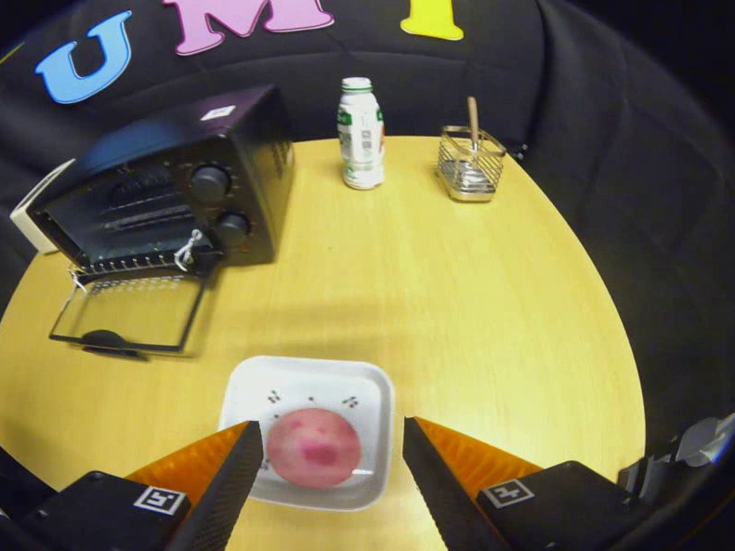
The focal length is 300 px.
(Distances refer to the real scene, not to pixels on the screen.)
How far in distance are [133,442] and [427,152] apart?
26.40 inches

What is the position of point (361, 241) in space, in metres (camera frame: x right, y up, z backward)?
(-0.006, 0.049, -0.376)

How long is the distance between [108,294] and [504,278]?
0.546 metres

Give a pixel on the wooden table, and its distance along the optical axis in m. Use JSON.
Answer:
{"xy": [474, 308], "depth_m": 0.311}

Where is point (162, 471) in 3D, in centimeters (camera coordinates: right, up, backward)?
(-7.3, -8.1, -6.9)

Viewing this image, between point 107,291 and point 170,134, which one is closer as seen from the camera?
point 170,134

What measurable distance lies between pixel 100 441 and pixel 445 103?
977mm

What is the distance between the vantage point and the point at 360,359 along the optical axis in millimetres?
279

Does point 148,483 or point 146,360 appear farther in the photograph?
point 146,360

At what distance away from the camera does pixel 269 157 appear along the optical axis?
322mm

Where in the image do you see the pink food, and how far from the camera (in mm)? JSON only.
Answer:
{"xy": [313, 448], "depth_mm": 213}

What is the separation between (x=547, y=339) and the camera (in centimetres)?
28.3

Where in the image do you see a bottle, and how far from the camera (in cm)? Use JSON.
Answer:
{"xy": [361, 134], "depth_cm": 37.0}

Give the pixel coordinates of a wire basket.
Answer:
(470, 164)

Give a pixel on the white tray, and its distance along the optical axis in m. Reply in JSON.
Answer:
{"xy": [372, 401], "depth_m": 0.250}

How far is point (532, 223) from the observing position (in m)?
0.394

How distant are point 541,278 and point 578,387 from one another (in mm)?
155

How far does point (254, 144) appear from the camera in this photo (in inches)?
10.44

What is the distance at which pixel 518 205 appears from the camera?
0.418 metres

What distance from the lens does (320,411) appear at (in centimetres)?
24.0

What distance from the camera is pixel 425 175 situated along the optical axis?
1.535ft

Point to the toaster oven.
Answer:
(167, 197)

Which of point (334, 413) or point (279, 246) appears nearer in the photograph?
point (334, 413)
